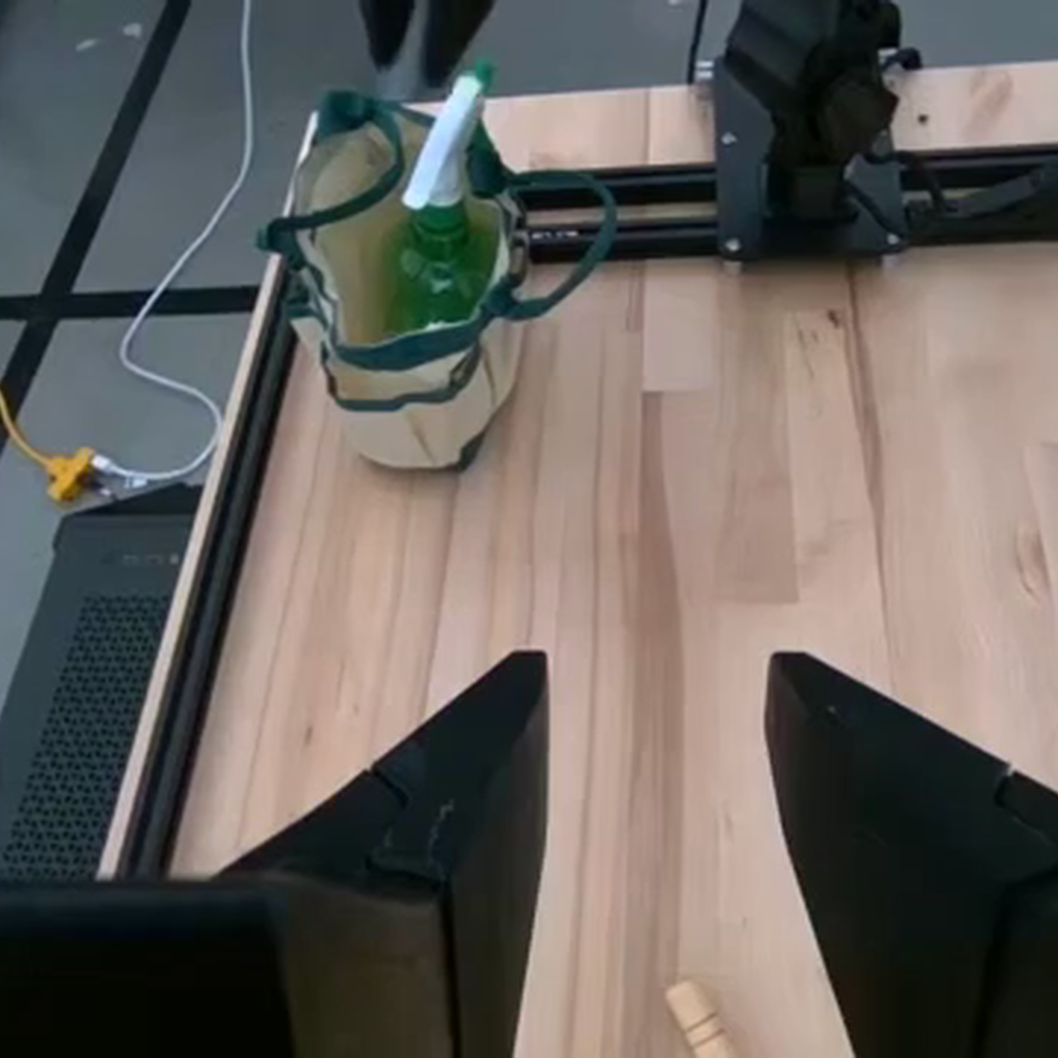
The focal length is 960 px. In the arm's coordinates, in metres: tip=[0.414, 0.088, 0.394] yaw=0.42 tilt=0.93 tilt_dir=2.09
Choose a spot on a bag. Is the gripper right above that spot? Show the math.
Bag: at (415, 383)
Spot straight below the gripper: (724, 1042)
Offset right in the picture ≈ -0.136 m
Offset up in the picture ≈ 0.302 m
Picture right, in the arm's axes = (cos(yaw), sin(yaw)) = (cos(0.42), sin(0.42)) = (0.913, 0.408)
Picture up, in the arm's axes = (-sin(yaw), cos(yaw)) = (-0.408, 0.913)
Move = offset right × picture right + offset up × picture up = -0.136 × (0.913, 0.408) + 0.302 × (-0.408, 0.913) = (-0.247, 0.220) m
Target = tip + move = (0.414, 0.088) + (-0.247, 0.220) = (0.167, 0.308) m
Distance to move = √((-0.247)² + 0.220²) = 0.331 m
Lined up (within 0.02 m)? 0.331 ≥ 0.02, so no
